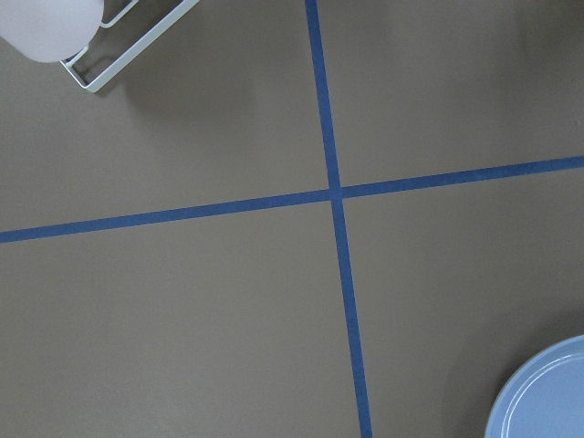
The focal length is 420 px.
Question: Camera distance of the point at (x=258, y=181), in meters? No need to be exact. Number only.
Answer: 0.37

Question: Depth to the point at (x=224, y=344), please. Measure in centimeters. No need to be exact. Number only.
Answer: 38

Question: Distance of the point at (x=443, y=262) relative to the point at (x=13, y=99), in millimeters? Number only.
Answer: 412

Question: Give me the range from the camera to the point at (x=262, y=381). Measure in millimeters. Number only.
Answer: 375

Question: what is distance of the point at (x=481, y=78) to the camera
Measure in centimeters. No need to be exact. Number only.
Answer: 36

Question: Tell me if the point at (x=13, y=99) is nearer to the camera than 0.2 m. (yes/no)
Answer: no

